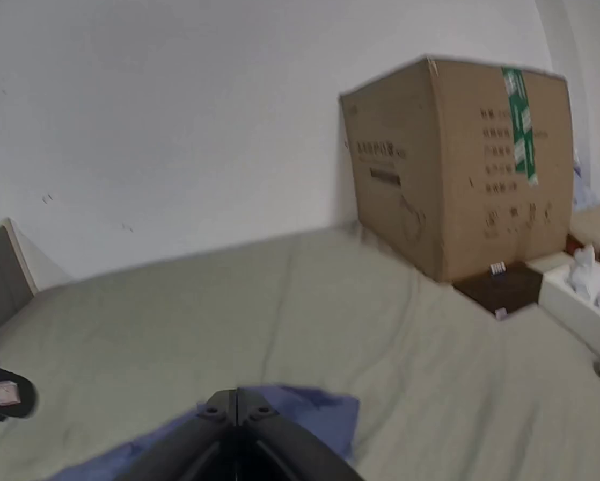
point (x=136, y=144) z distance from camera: 39.5 inches
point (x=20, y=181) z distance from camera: 36.4 inches
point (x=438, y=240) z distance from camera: 26.5 inches
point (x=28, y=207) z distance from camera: 37.8 inches
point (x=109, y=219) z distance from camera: 41.3 inches
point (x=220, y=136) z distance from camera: 41.5 inches
